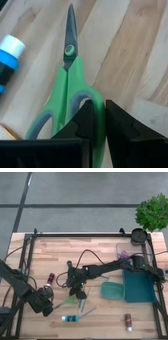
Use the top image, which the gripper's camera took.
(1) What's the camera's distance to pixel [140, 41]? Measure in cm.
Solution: 15.1 centimetres.
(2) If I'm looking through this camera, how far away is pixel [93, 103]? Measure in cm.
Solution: 9.8 centimetres.
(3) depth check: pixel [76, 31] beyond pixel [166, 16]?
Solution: Yes.
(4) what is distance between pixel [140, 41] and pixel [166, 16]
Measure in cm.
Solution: 3.8 centimetres.
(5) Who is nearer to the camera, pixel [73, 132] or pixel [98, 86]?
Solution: Pixel [73, 132].
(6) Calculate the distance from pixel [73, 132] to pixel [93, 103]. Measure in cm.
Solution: 3.7 centimetres.
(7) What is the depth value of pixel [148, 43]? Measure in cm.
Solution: 14.7 centimetres.
